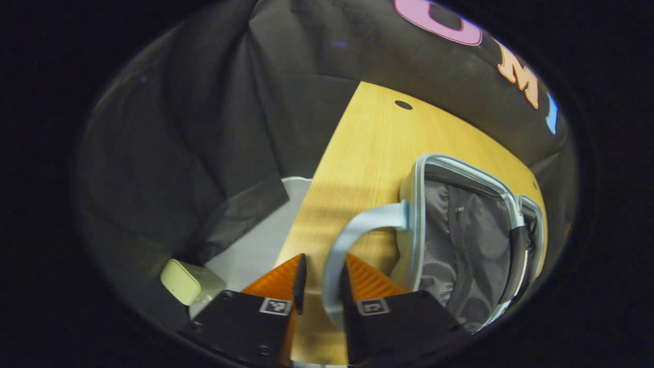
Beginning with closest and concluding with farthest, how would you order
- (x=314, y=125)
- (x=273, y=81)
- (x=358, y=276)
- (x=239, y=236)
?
(x=358, y=276) → (x=273, y=81) → (x=314, y=125) → (x=239, y=236)

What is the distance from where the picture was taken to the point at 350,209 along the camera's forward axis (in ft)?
0.630

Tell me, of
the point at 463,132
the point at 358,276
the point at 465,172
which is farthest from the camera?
the point at 463,132

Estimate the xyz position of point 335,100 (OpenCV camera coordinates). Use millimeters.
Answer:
(29, -329, 523)

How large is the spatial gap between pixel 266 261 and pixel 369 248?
68.1 cm

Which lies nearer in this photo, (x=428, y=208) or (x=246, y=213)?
(x=428, y=208)

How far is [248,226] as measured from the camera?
2.426ft

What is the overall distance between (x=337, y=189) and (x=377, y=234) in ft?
0.260

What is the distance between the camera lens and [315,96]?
1.698ft

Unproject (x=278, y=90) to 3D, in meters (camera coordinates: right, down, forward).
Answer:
(-0.170, -0.379, 0.497)

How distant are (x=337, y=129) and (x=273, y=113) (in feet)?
1.429

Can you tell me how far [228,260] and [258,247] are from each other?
0.180m

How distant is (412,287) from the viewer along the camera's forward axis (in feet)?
0.293

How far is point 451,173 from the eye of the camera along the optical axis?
167mm

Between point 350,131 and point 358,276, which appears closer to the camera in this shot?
point 358,276

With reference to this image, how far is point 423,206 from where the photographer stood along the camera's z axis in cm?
12.6

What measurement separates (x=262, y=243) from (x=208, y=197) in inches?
14.11

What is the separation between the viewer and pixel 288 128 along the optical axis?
654 millimetres

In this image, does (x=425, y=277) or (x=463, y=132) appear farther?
(x=463, y=132)

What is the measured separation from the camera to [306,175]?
911 millimetres

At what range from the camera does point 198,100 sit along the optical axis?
0.953 ft

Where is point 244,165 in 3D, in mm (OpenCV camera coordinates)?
(-343, -88, 645)

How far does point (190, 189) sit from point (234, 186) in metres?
0.244
